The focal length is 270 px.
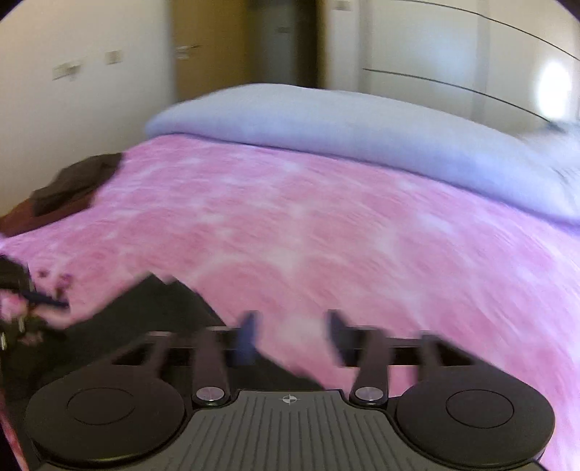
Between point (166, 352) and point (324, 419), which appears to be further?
point (166, 352)

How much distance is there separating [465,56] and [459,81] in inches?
8.88

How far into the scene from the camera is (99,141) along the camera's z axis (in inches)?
49.46

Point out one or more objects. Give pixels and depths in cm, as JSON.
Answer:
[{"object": "rolled lilac duvet", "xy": [344, 123], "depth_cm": 56.8}]

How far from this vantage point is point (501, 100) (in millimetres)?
1316

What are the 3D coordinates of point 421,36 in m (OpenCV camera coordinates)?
(0.939, -1.580, 1.326)

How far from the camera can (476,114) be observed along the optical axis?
147.1 centimetres

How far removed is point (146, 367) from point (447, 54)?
2267 mm

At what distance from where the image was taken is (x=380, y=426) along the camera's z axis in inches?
1.82

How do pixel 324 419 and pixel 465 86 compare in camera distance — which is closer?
pixel 324 419

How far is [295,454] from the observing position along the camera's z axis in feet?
0.130

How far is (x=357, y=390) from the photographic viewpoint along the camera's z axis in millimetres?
60

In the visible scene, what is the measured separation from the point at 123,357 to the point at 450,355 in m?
0.106

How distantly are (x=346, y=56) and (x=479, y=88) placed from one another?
1050mm

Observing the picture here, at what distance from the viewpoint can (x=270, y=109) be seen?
2.065 ft

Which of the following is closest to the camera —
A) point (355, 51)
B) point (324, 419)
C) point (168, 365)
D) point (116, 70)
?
point (324, 419)

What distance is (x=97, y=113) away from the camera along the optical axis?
1.171 metres

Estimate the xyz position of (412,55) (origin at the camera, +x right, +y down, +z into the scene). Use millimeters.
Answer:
(874, -1439, 1444)
